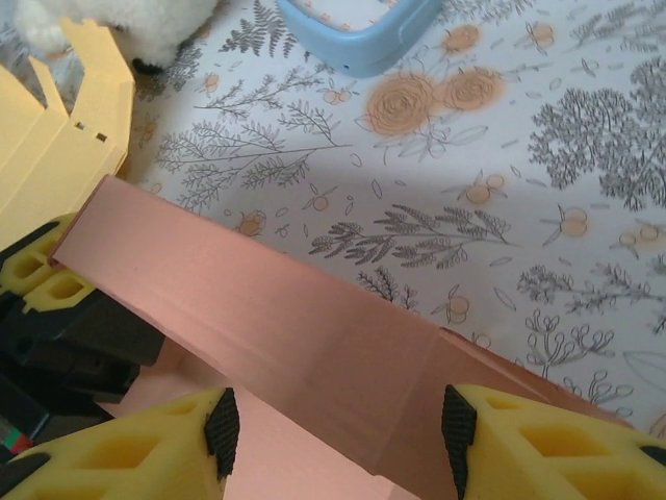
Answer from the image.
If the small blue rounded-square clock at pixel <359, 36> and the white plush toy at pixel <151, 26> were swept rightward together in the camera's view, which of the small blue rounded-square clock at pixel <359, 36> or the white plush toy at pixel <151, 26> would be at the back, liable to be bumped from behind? the white plush toy
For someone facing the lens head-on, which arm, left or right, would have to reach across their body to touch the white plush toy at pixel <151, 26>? left
